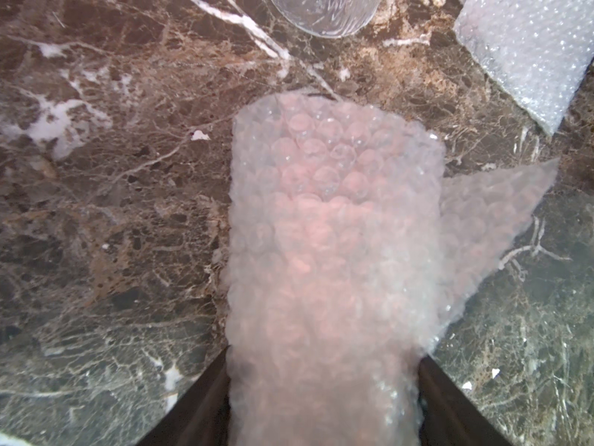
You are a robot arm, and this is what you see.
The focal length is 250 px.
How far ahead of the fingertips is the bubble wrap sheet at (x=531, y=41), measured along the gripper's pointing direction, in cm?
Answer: Measured along the approach axis, the fingertips are short of the bubble wrap sheet at (x=531, y=41) by 19.0 cm.
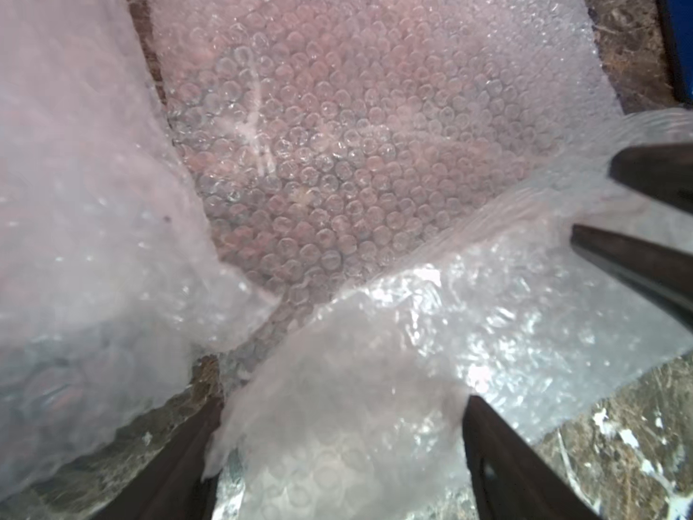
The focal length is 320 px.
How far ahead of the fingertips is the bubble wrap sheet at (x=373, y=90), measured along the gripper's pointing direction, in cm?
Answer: Measured along the approach axis, the fingertips are short of the bubble wrap sheet at (x=373, y=90) by 13.8 cm.
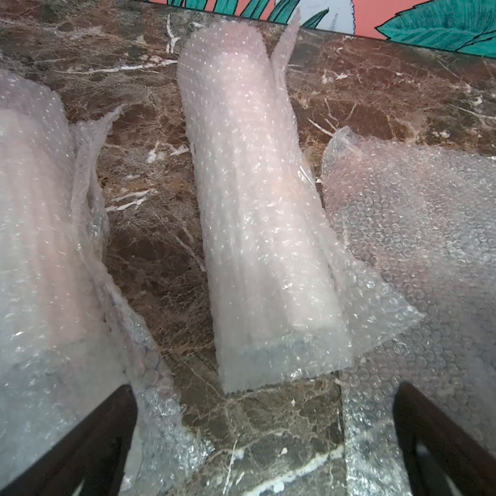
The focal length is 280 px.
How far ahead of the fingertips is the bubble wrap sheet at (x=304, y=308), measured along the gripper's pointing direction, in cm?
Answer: Measured along the approach axis, the fingertips are short of the bubble wrap sheet at (x=304, y=308) by 6.9 cm.
